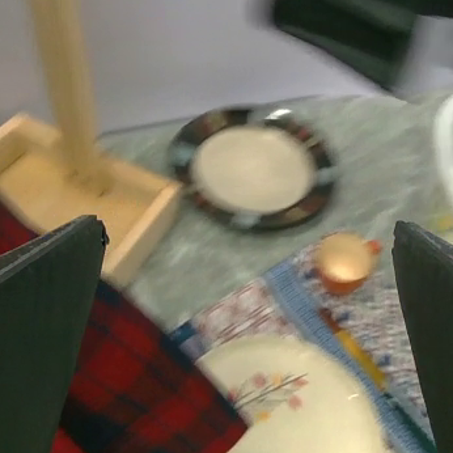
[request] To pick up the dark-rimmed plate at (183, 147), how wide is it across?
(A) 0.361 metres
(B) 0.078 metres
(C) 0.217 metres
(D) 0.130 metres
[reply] C
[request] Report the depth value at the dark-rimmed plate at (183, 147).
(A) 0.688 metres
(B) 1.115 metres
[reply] A
